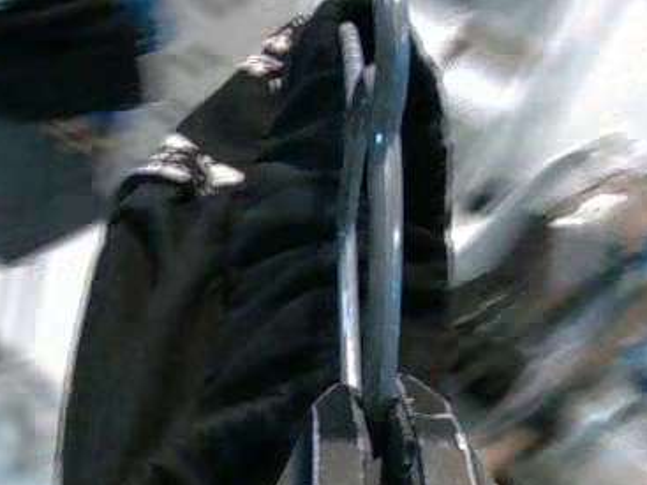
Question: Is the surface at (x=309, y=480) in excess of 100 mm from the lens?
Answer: nope

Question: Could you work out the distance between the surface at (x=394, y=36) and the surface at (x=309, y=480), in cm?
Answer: 6.6 cm

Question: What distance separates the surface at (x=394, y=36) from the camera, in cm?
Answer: 10.8 cm

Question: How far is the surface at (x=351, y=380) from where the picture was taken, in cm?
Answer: 10.1 cm

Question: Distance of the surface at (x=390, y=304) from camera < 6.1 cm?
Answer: nope

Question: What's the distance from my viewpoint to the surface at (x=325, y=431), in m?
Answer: 0.084 m

